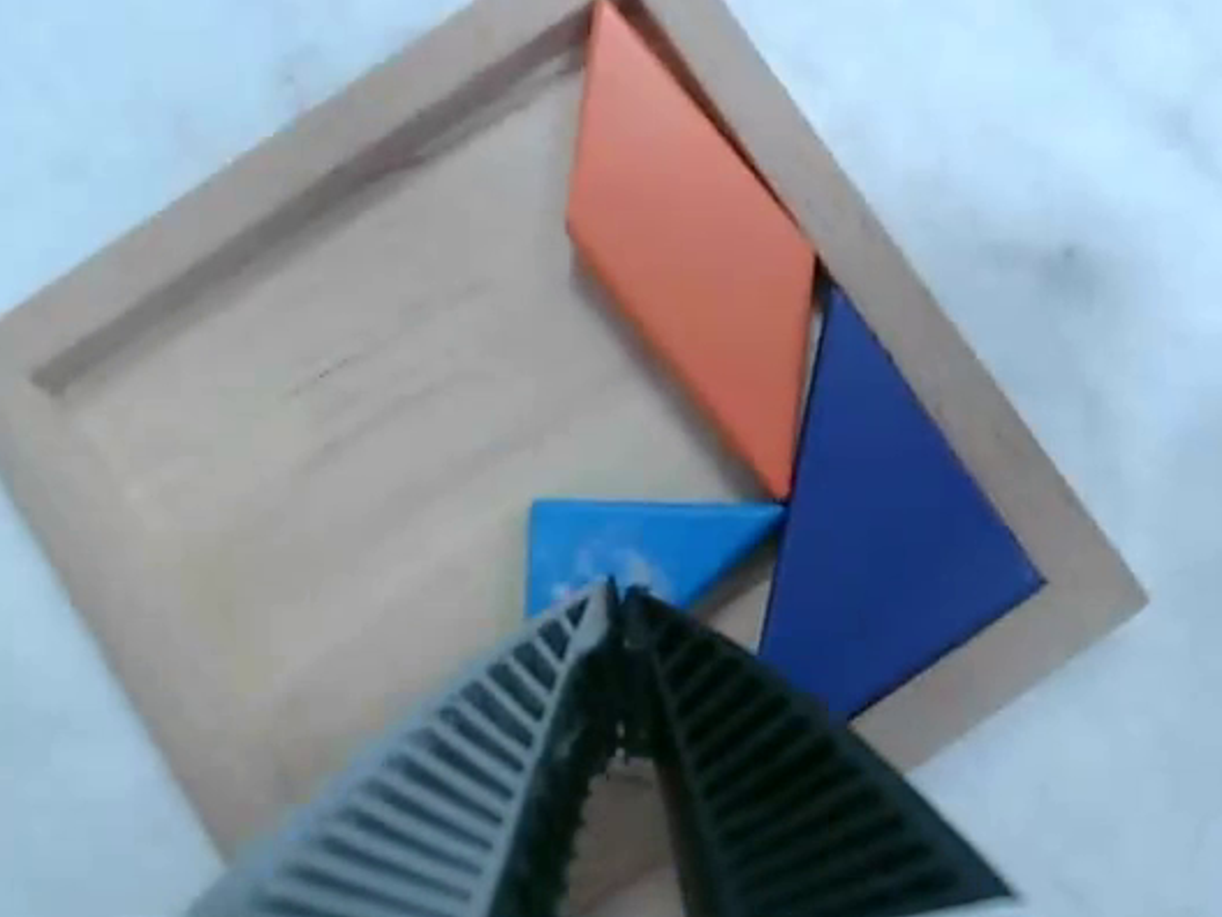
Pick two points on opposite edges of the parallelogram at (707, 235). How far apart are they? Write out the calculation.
Actual size ≈ 2.6 cm
Edge pixels: (618, 309), (765, 188)
Size in pixels = √((765 − 618)² + (309 − 188)²) = 190 px
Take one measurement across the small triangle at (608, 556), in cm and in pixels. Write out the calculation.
Actual size ≈ 3.0 cm
Edge pixels: (526, 556), (748, 556)
Size in pixels = 748 − 526 = 222 px
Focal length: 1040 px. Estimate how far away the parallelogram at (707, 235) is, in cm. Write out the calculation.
Depth = focal length × actual size ÷ size in pixels = 1040 × 2.6 ÷ 190 = 14.2 cm
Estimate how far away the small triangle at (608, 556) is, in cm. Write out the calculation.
Depth = focal length × actual size ÷ size in pixels = 1040 × 3.0 ÷ 222 = 14.1 cm
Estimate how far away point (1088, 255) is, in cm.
15.1
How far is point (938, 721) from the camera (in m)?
0.135
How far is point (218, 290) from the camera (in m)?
0.156
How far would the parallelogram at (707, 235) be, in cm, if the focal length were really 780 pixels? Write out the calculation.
Depth = focal length × actual size ÷ size in pixels = 780 × 2.6 ÷ 190 = 10.7 cm
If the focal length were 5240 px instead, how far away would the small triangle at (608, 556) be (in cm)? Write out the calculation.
Depth = focal length × actual size ÷ size in pixels = 5240 × 3.0 ÷ 222 = 70.8 cm
